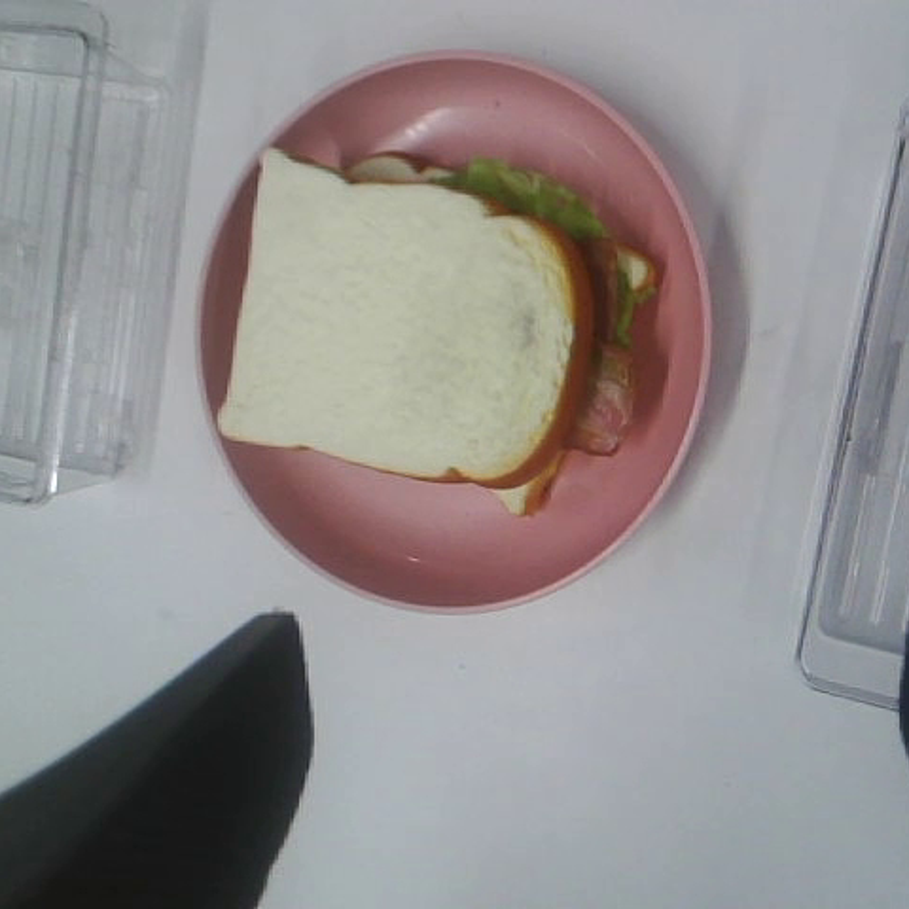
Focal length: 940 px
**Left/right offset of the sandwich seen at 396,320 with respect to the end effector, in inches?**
Left: 2.7 inches.

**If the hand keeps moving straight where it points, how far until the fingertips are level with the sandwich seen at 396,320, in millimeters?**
236 millimeters.

